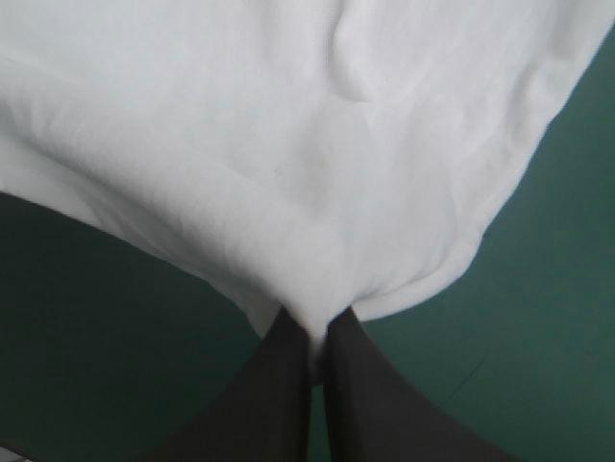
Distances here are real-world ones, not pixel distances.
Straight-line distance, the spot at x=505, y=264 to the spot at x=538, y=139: 7 centimetres.
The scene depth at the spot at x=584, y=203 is 25 centimetres.
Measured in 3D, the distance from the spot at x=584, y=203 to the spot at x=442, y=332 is 10 centimetres.
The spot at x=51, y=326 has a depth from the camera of 24 centimetres.
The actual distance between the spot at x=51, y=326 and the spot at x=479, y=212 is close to 22 centimetres.
